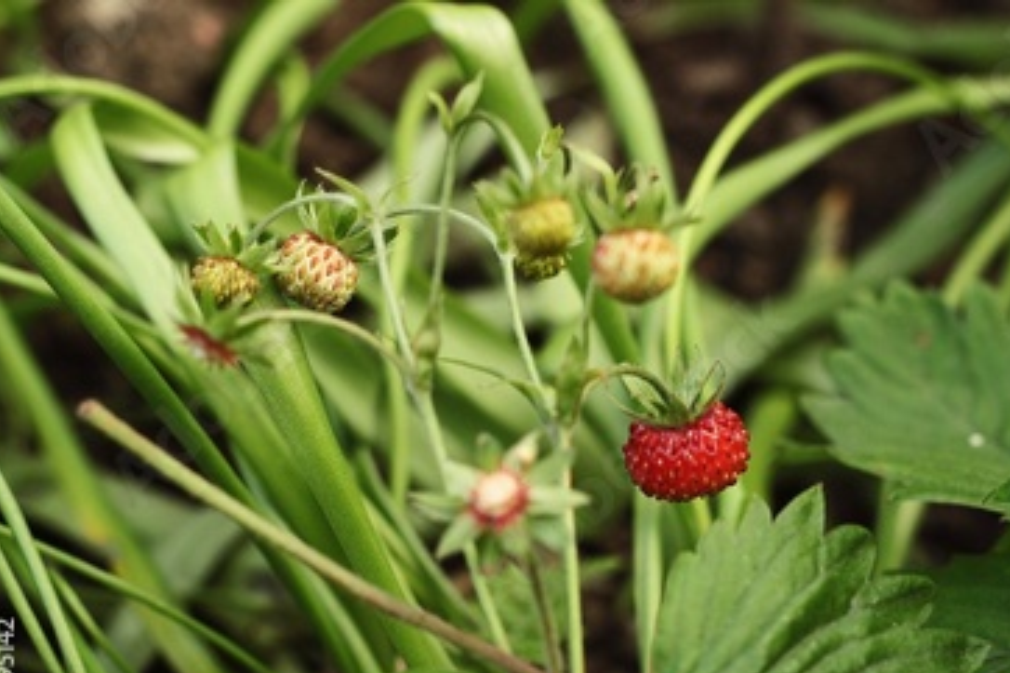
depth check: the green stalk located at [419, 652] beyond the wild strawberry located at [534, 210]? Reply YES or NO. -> YES
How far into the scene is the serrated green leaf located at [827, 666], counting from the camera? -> around 28.4 cm
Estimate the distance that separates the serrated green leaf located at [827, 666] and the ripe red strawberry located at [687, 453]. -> around 2.7 cm
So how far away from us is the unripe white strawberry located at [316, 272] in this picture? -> around 28.0 cm
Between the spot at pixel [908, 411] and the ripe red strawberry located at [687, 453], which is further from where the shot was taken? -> the spot at pixel [908, 411]
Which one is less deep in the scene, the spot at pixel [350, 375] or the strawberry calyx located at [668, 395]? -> the strawberry calyx located at [668, 395]
